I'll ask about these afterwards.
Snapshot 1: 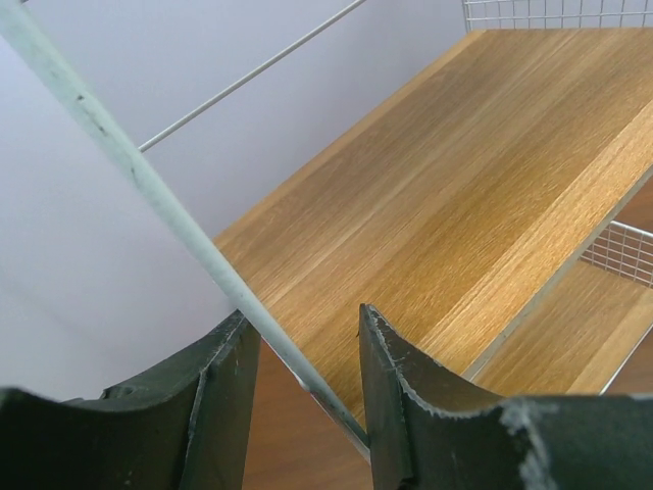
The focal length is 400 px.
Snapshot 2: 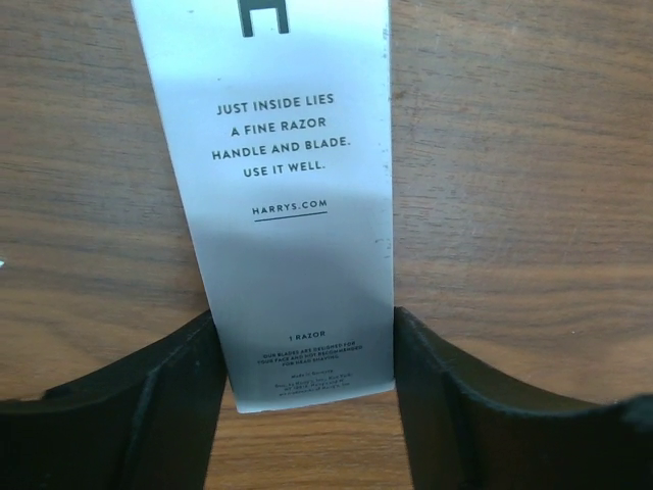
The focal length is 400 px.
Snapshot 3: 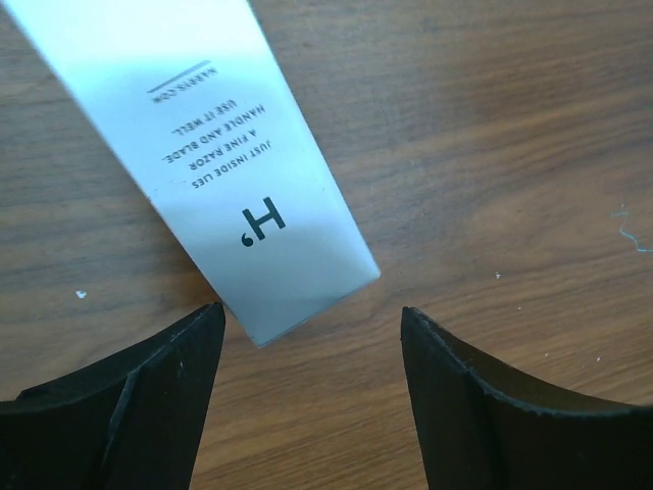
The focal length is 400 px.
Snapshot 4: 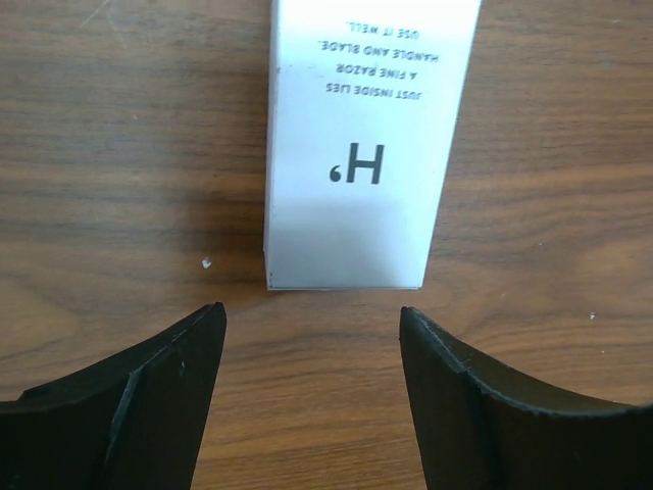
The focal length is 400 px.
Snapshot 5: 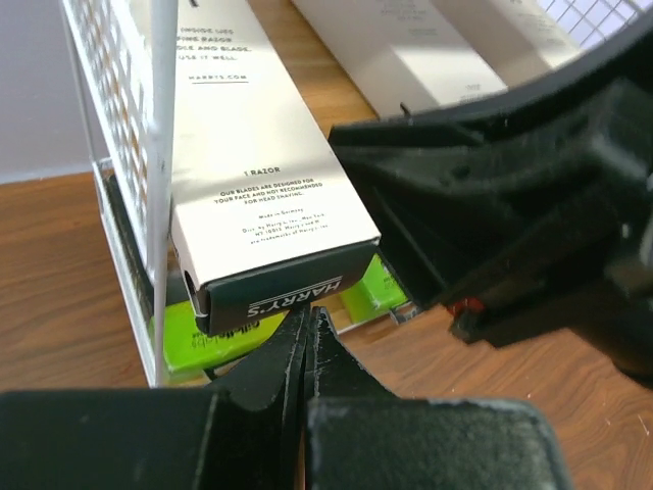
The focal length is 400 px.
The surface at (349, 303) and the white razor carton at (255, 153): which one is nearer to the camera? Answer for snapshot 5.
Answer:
white razor carton at (255, 153)
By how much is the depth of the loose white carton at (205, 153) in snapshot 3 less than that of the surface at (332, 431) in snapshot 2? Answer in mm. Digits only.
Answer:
73
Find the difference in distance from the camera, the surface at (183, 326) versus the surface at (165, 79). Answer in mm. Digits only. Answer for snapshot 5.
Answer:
224
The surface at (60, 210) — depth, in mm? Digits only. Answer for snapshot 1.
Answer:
354
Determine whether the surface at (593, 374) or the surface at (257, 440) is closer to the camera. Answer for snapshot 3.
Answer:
surface at (257, 440)
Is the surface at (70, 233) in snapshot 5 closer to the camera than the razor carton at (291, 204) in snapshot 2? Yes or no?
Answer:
no
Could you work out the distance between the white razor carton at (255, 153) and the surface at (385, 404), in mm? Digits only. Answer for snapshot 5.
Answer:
104
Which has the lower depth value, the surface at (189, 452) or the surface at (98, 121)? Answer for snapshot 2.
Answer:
surface at (189, 452)
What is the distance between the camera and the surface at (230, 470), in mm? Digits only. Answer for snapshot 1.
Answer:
91
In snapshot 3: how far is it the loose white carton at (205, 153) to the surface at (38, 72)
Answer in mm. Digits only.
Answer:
68
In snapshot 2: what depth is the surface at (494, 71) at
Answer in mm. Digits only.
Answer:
131
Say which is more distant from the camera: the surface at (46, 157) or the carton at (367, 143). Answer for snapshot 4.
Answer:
surface at (46, 157)
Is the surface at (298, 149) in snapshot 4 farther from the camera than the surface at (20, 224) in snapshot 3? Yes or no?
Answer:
no
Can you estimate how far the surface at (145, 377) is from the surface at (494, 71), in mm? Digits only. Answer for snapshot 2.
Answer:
135
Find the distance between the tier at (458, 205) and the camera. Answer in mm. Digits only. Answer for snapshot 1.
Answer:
197
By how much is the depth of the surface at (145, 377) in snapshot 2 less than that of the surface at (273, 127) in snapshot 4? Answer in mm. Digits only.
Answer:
29
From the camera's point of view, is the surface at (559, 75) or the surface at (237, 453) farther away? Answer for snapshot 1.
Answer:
surface at (559, 75)
